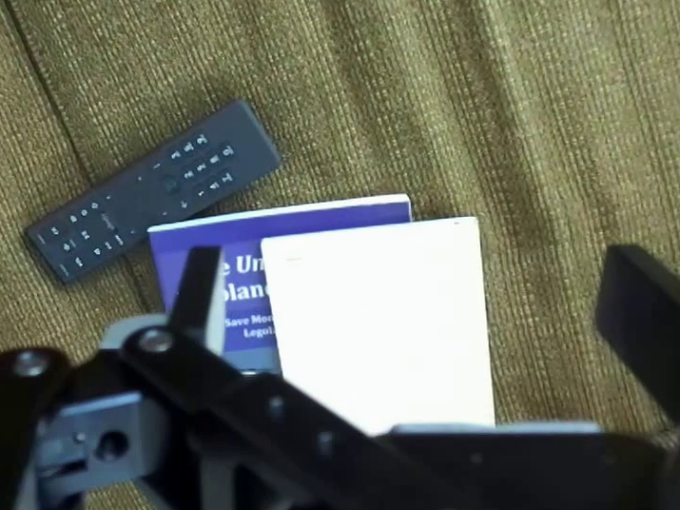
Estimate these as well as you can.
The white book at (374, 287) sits 41.5cm from the camera.
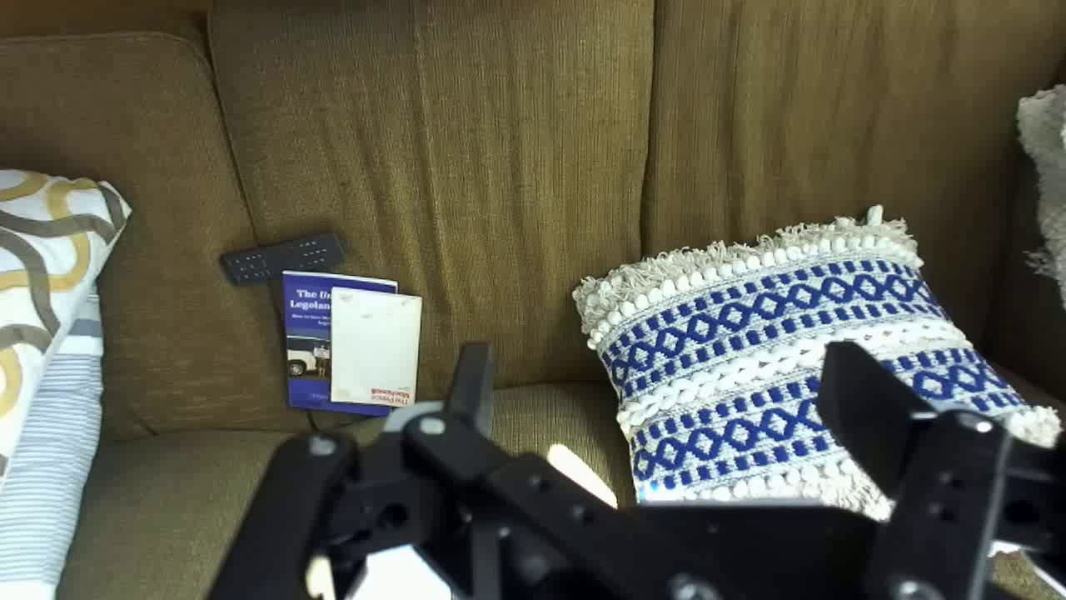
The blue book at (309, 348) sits 89.9cm from the camera.
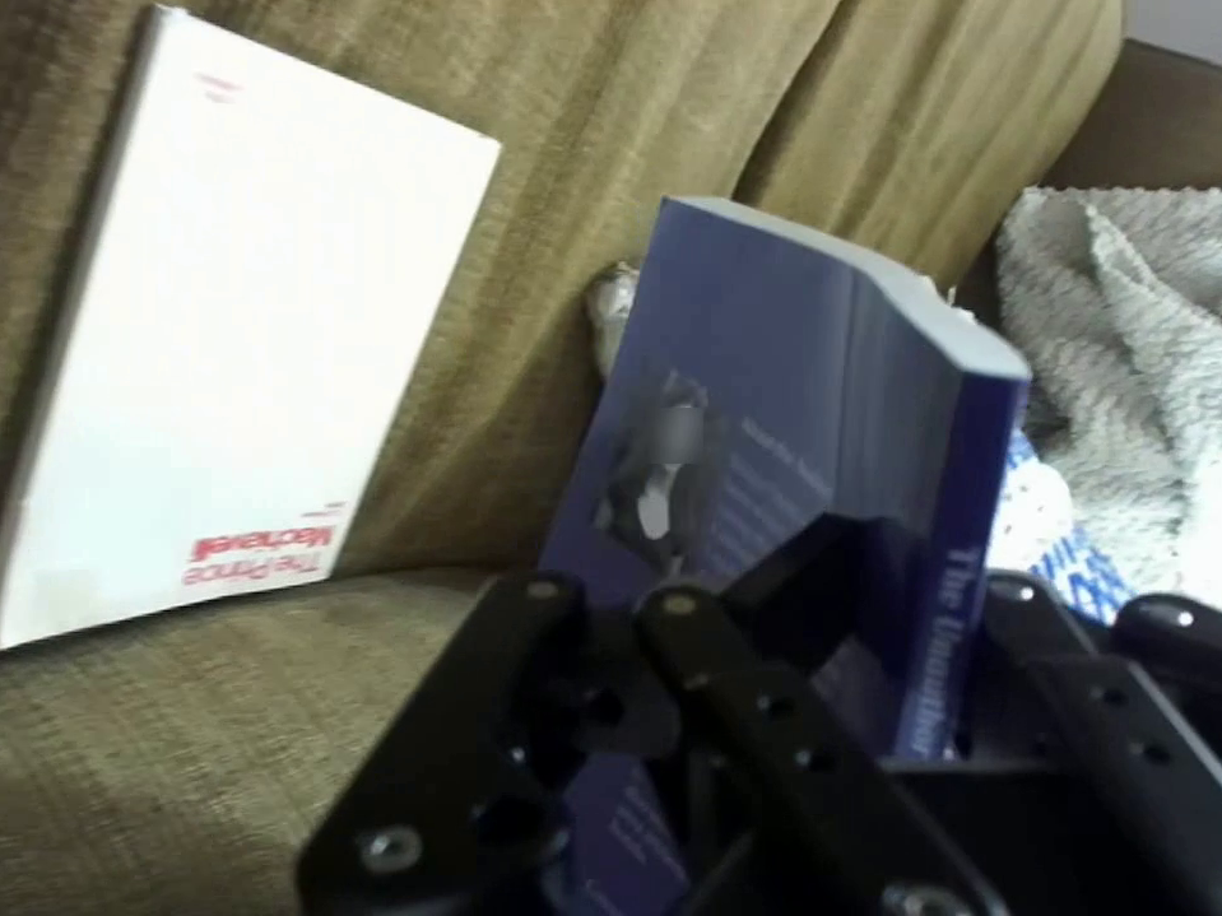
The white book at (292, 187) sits 28.1cm from the camera.
